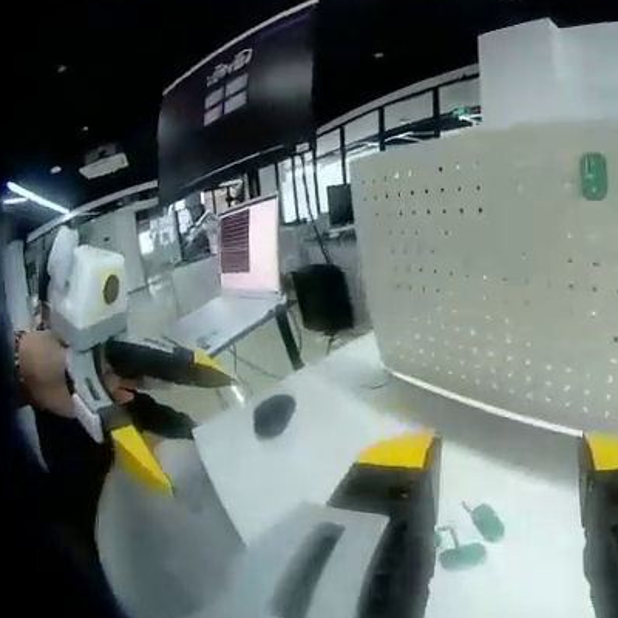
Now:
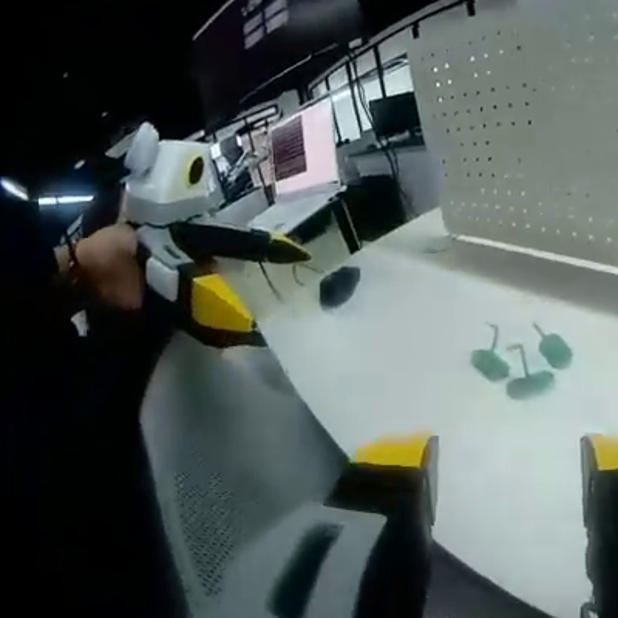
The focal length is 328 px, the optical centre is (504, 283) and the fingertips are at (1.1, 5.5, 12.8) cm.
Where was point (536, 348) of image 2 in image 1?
[468, 519]
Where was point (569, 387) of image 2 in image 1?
[502, 559]
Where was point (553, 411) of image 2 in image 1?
[486, 584]
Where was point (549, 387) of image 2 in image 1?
[481, 560]
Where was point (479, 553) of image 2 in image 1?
out of view
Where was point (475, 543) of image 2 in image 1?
out of view
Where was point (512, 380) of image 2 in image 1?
[444, 551]
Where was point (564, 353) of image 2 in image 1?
[496, 525]
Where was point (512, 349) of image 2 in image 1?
[442, 529]
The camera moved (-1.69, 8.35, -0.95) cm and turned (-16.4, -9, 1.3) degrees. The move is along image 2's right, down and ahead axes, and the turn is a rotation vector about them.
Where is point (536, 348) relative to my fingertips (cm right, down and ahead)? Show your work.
Match in image 1: (468, 519)
Lens distortion: too large to triangulate
Depth by eye ≈ 34.2 cm
Right of the camera = (x − centre x) × depth ÷ focal length = (536 − 504) × 34.2 ÷ 328 = 3.3 cm
Down from the camera = (y − centre y) × depth ÷ focal length = (348 − 283) × 34.2 ÷ 328 = 6.8 cm
From the fingertips = (right, down, depth) − fingertips = (3.3, 6.8, 34.2) − (1.1, 5.5, 12.8) = (2.2, 1.3, 21.4) cm
Would the fingertips close on that exact spot? no
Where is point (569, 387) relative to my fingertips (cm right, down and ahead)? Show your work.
Match in image 1: (502, 559)
Lens distortion: too large to triangulate
Depth by eye ≈ 29.1 cm
Right of the camera ≈ 6.0 cm
Down from the camera ≈ 9.7 cm
From the fingertips = (right, down, depth) − fingertips = (6.0, 9.7, 29.1) − (1.1, 5.5, 12.8) = (4.9, 4.2, 16.3) cm
Would the fingertips close on that exact spot? no
